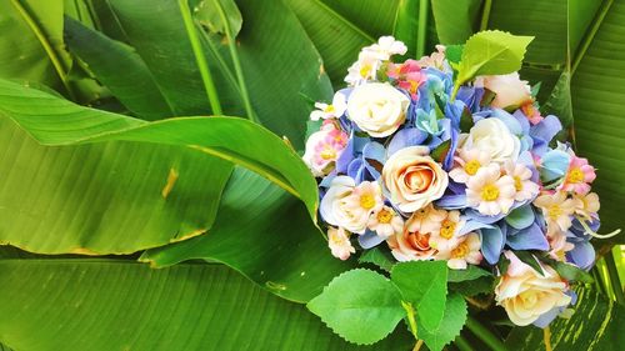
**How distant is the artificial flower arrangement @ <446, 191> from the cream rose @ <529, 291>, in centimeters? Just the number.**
10.7

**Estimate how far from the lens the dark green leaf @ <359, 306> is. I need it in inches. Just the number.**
32.3

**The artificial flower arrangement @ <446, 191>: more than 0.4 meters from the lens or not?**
yes

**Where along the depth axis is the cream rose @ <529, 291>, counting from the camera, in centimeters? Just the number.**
89.1

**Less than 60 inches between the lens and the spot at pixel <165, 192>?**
yes

